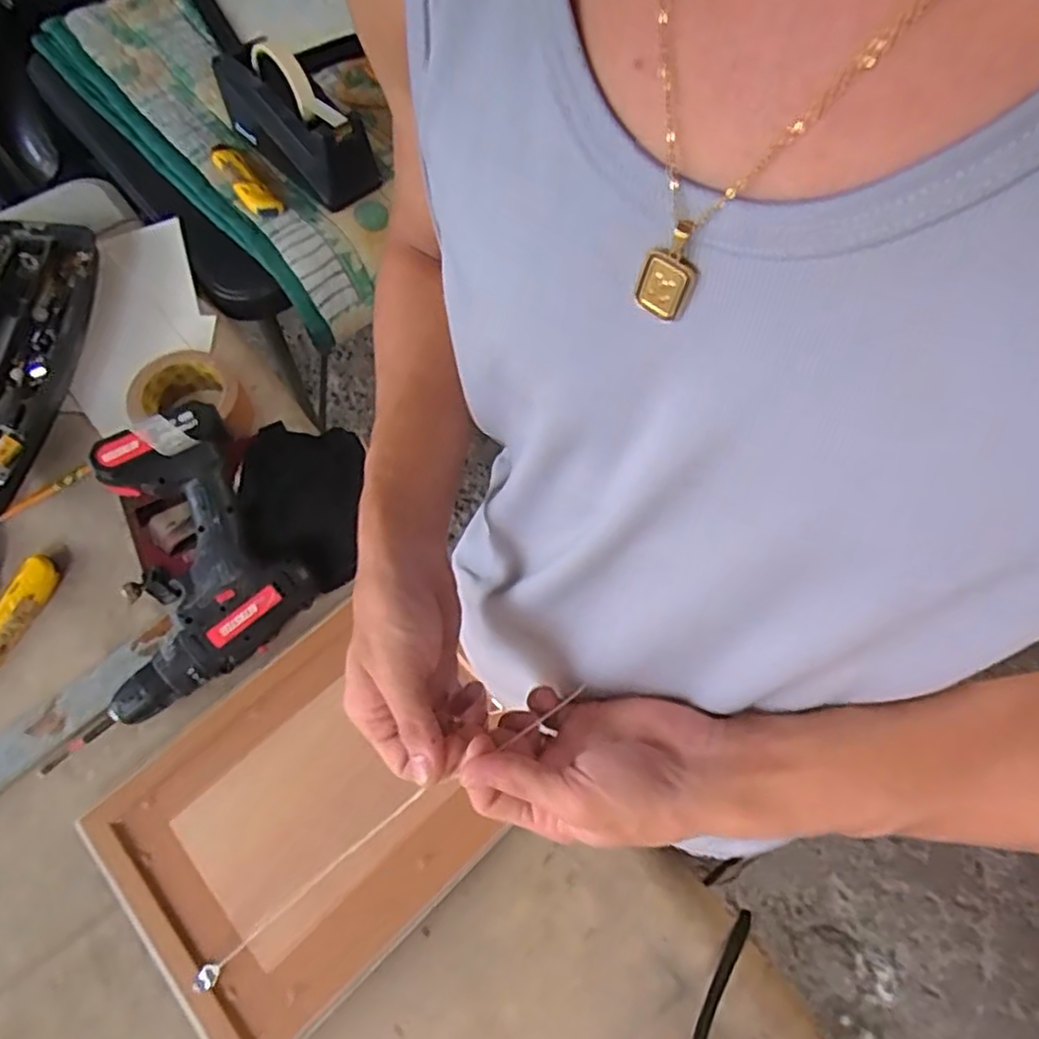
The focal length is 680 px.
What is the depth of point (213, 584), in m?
0.513
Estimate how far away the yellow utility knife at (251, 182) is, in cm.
81.2
